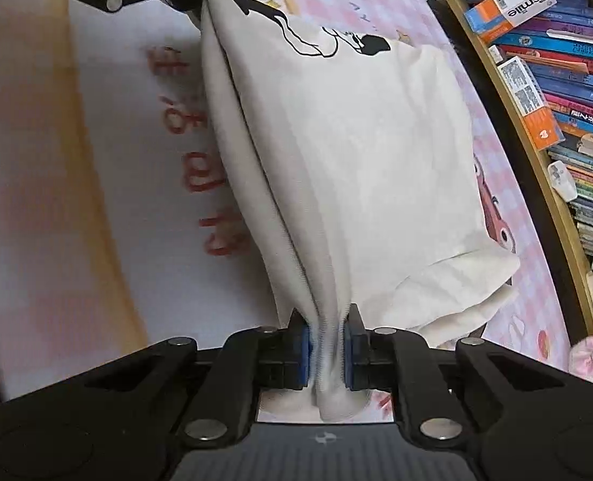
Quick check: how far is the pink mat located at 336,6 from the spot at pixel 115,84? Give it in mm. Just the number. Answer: 269
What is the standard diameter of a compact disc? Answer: A standard compact disc is 12 centimetres in diameter.
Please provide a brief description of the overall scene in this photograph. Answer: A black gripper at the bottom of the view is pinching a cream-coloured piece of fabric with a black line design near its top. The fabric lies above a pink and white checked surface, with a blurred white surface bearing red characters to the left. Colourful books and orange and white boxes are visible at the upper right.
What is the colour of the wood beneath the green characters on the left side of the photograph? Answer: The characters are red, on a white surface.
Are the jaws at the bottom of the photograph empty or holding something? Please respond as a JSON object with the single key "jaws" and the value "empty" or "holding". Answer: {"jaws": "holding"}
